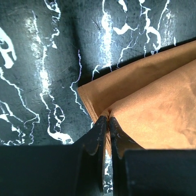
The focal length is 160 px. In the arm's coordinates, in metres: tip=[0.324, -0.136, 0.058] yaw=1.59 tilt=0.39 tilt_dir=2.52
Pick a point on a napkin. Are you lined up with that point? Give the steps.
Napkin: at (176, 106)
Where the gripper would land: (101, 98)
Offset right in the image ≈ 0.104 m
Offset up in the image ≈ -0.028 m
Image right, in the arm's axes = (cos(yaw), sin(yaw)) = (cos(1.59), sin(1.59)) = (-0.019, 1.000)
Image up, in the arm's axes = (-sin(yaw), cos(yaw)) = (-1.000, -0.019)
Move = offset right * image right + offset up * image up = 0.104 * (-0.019, 1.000) + (-0.028) * (-1.000, -0.019) = (0.026, 0.105) m
Goal = tip + move = (0.324, -0.136) + (0.026, 0.105) = (0.350, -0.031) m
Length of the move = sqrt(0.026^2 + 0.105^2) = 0.108 m
Lined up (within 0.02 m)? 0.108 >= 0.02, so no
